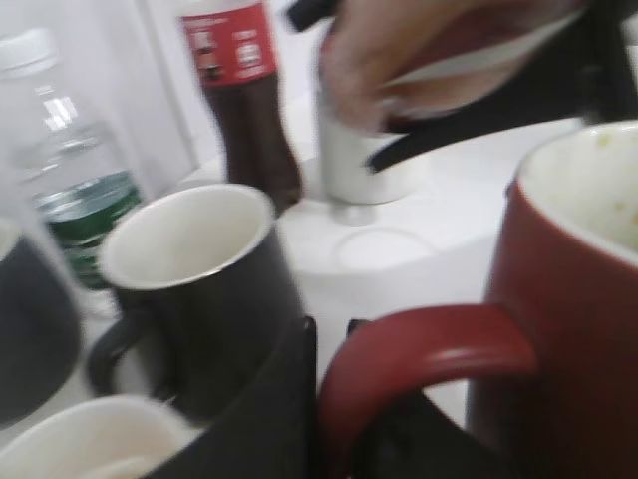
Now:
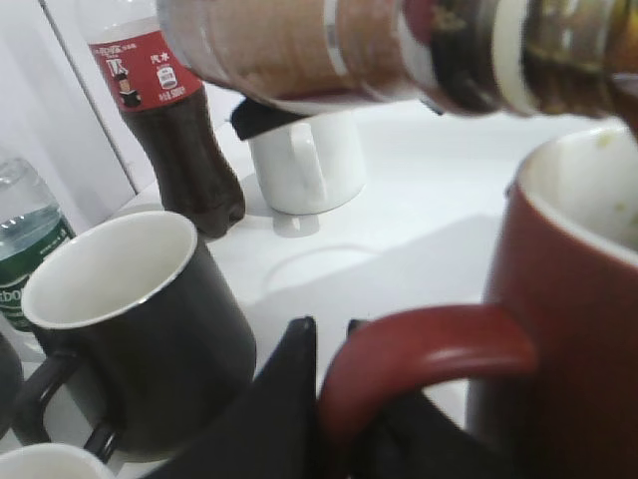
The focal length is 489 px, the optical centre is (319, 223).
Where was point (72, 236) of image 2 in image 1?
[143, 202]
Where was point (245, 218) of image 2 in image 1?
[303, 201]
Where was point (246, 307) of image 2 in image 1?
[302, 291]
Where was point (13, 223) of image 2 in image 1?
[88, 184]
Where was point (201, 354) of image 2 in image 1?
[262, 330]
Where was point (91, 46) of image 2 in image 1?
[181, 18]
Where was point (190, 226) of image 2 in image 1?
[265, 203]
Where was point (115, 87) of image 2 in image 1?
[196, 60]
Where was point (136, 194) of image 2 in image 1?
[196, 168]
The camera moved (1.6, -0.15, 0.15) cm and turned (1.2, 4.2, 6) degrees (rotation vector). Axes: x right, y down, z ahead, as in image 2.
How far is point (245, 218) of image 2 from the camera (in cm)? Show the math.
Same point in image 1: (303, 201)
Lens distortion: small
Without the rotation = (303, 201) rotated by (-1.2, -4.2, -6) degrees = (265, 215)
Shift in x = 265 - 245 = 20 px
Pixels from centre = 265 - 319 = -54 px
Depth = (focal length * move right - pixels from centre * move ahead) / shift = (489 * 1.6 - (-54) * 0.15) / 20 = (782.4 - (-8.1)) / 20 = 790.5 / 20 = 39.5 cm
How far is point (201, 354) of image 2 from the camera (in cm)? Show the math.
Same point in image 1: (262, 330)
Lens distortion: small
Without the rotation = (262, 330) rotated by (-1.2, -4.2, -6) degrees = (237, 349)
Shift in x = 237 - 201 = 36 px
Pixels from centre = 237 - 319 = -82 px
Depth = (focal length * move right - pixels from centre * move ahead) / shift = (489 * 1.6 - (-82) * 0.15) / 36 = (782.4 - (-12.3)) / 36 = 794.7 / 36 = 22.1 cm
